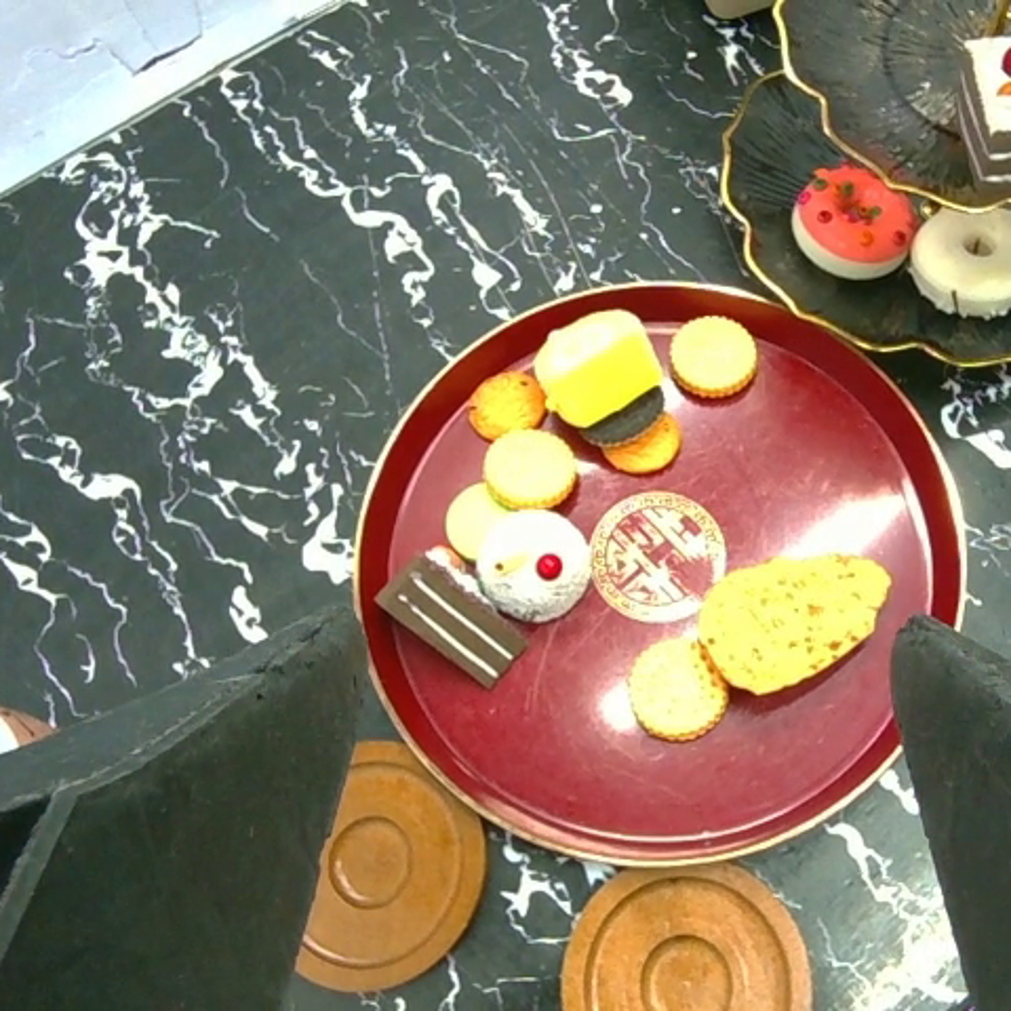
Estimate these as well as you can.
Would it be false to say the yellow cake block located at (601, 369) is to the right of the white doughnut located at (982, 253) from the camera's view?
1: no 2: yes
2
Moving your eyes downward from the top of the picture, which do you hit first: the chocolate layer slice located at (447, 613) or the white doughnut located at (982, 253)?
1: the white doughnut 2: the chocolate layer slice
1
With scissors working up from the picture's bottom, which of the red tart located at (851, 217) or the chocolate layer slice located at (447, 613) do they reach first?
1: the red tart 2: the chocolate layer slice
2
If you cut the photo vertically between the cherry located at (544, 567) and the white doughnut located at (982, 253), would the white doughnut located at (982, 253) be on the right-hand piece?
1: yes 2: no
1
